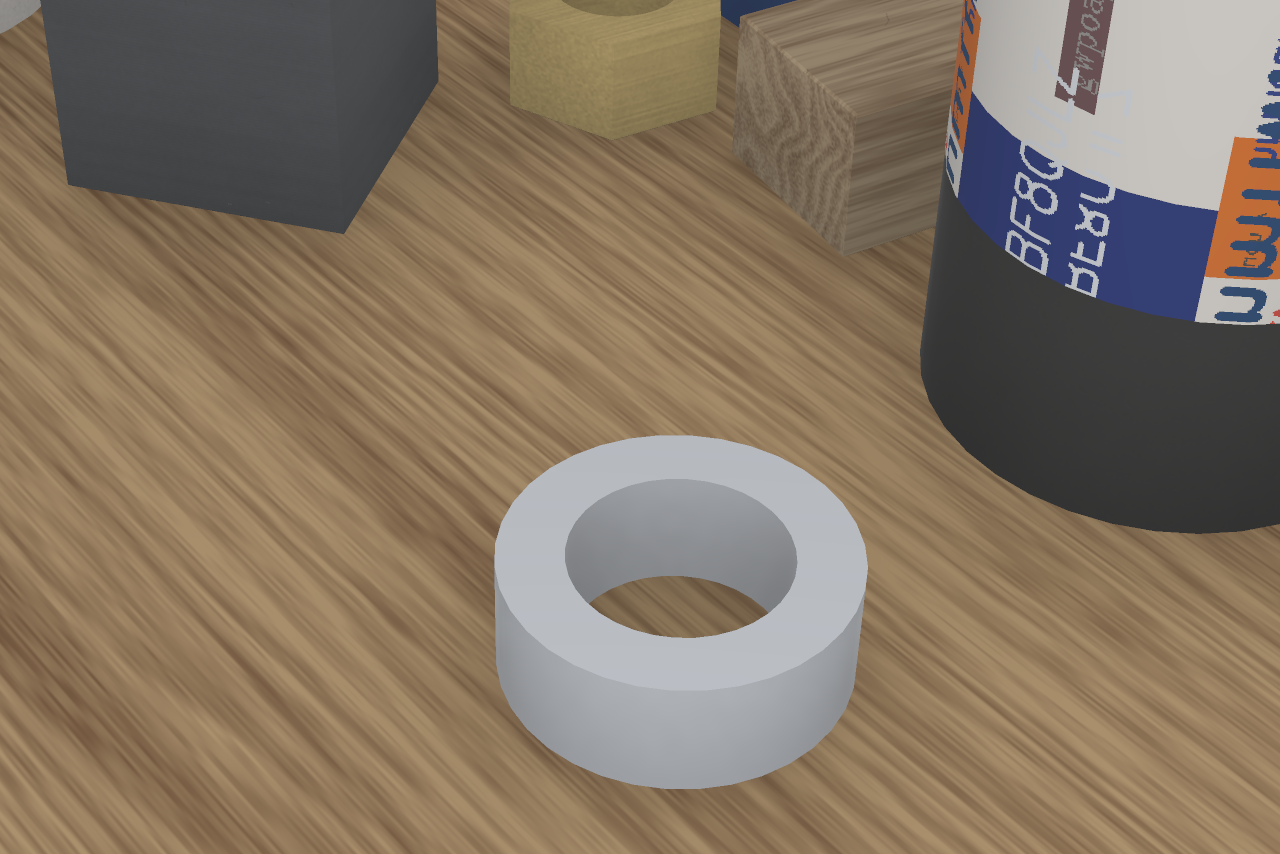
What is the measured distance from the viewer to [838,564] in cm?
33.5

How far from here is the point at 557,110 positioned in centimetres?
45.1

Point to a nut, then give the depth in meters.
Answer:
(614, 62), 0.437 meters

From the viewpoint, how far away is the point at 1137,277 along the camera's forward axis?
13.49 inches

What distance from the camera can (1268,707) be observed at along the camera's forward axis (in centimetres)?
34.2

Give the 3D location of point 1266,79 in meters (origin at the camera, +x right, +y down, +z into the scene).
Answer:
(0.082, -0.045, 0.318)

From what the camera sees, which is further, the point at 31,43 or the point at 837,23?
the point at 31,43

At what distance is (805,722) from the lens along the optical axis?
329mm

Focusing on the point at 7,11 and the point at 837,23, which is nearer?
the point at 837,23

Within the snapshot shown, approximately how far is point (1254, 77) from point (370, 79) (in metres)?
0.164

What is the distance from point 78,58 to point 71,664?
0.120m

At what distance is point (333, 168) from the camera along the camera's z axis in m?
0.415

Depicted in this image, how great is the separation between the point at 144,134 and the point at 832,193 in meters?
0.119

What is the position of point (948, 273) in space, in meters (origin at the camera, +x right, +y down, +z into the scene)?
(0.047, -0.024, 0.375)

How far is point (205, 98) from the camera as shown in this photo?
412 mm

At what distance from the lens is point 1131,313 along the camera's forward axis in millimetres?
347

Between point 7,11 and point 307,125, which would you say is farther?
point 7,11

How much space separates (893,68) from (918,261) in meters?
0.033
